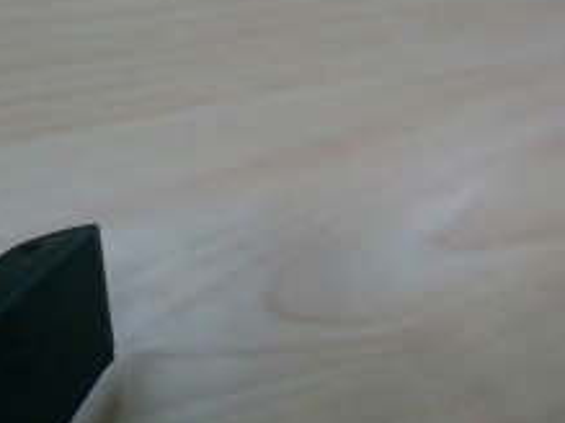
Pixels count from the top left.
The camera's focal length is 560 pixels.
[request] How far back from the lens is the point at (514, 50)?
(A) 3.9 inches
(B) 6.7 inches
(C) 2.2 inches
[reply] B
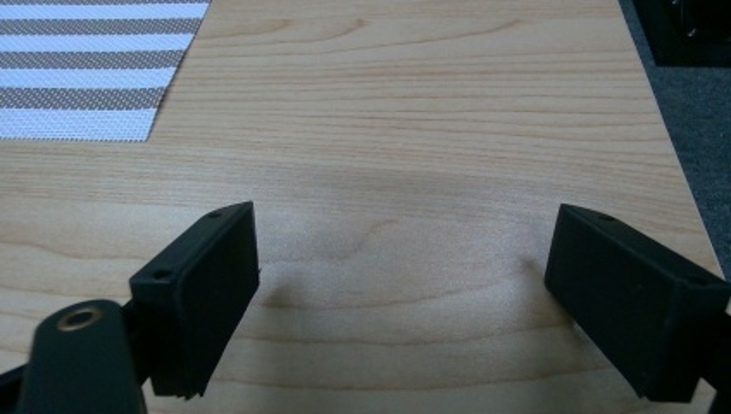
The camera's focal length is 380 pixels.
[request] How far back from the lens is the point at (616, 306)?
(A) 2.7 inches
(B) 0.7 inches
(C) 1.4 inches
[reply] A
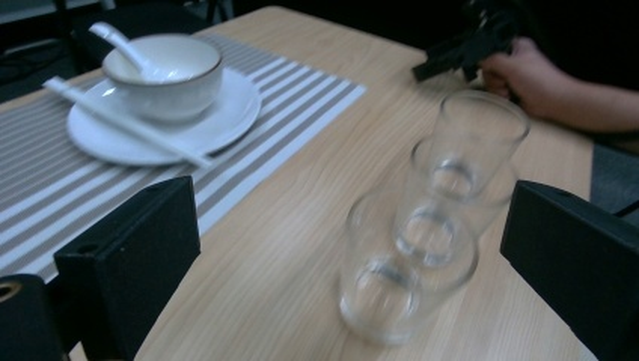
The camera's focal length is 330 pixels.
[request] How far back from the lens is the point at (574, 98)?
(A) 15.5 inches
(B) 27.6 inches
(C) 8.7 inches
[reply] A
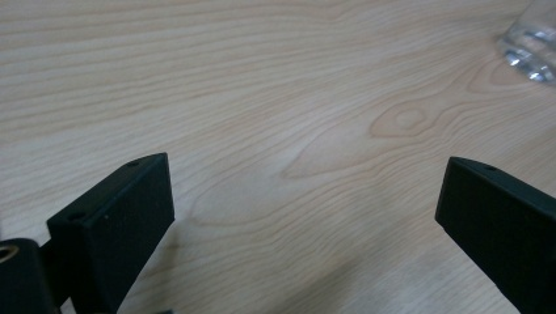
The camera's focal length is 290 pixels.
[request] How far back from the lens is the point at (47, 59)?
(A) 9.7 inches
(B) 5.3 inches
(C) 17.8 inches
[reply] B
